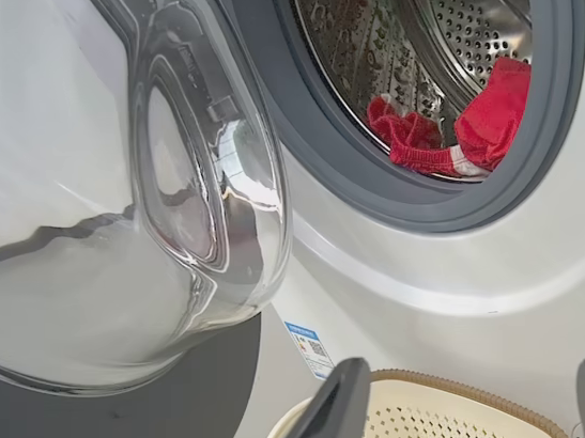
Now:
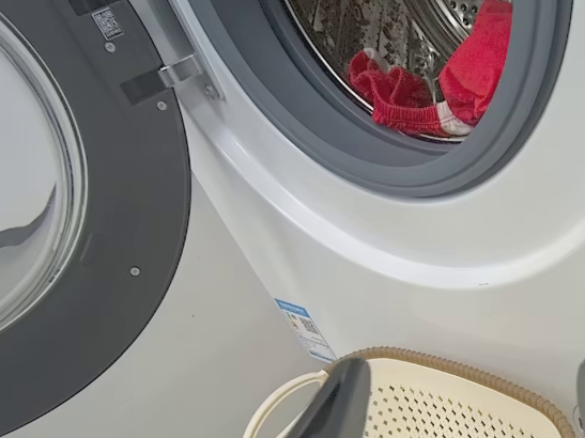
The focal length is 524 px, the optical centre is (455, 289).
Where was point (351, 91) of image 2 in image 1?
[368, 131]
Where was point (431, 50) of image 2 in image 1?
[438, 94]
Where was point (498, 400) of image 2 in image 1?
[503, 420]
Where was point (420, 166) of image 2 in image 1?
[438, 204]
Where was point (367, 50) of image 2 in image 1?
[383, 95]
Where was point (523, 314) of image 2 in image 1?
[529, 339]
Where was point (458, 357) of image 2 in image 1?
[463, 379]
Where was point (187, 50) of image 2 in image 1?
[220, 90]
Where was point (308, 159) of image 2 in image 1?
[329, 193]
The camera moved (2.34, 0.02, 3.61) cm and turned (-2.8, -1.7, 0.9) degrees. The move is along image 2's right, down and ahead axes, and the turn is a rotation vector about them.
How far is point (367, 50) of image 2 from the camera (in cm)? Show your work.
Match in image 1: (383, 95)
Lens distortion: small
Corrected for the turn = (383, 95) rotated by (2.8, 1.7, -0.9) degrees = (394, 67)
Shift in x = 394 − 367 = 27 px
Pixels from centre = 394 − 455 = -61 px
Depth = (focal length × move right − pixels from centre × move ahead) ÷ shift = (524 × 2.34 − (-61) × 3.61) ÷ 27 = (1226.16 − (-220.21)) ÷ 27 = 1446.37 ÷ 27 = 53.6 cm
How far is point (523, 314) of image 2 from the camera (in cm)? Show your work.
Match in image 1: (529, 339)
Lens distortion: small
Corrected for the turn = (529, 339) rotated by (2.8, 1.7, -0.9) degrees = (545, 312)
Shift in x = 545 − 523 = 22 px
Pixels from centre = 545 − 455 = 90 px
Depth = (focal length × move right − pixels from centre × move ahead) ÷ shift = (524 × 2.34 − 90 × 3.61) ÷ 22 = (1226.16 − 324.9) ÷ 22 = 901.26 ÷ 22 = 41.0 cm
